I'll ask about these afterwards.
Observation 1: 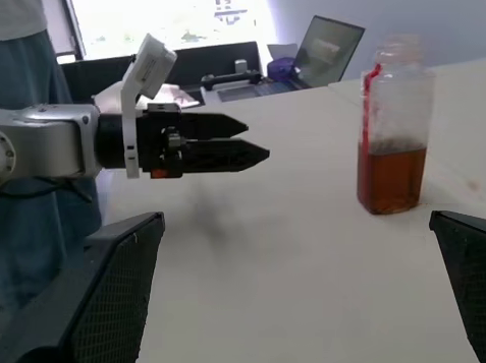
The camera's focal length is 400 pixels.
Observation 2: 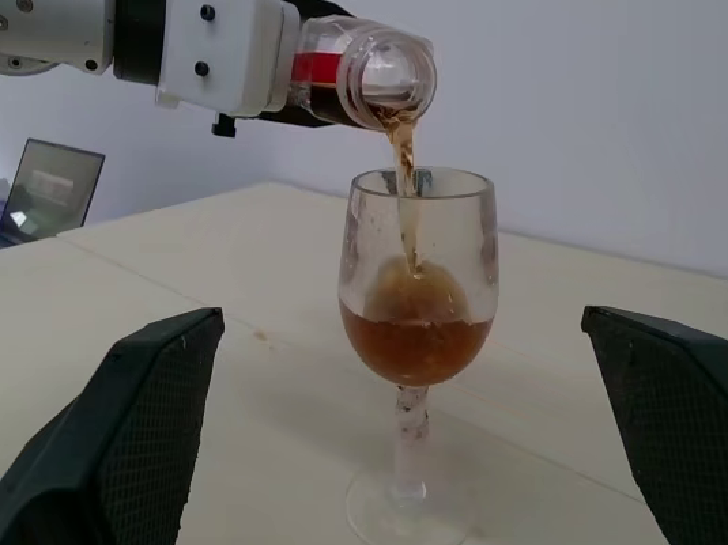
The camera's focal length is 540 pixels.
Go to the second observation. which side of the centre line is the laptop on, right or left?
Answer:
Left.
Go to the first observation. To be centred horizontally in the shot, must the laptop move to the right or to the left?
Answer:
Left.
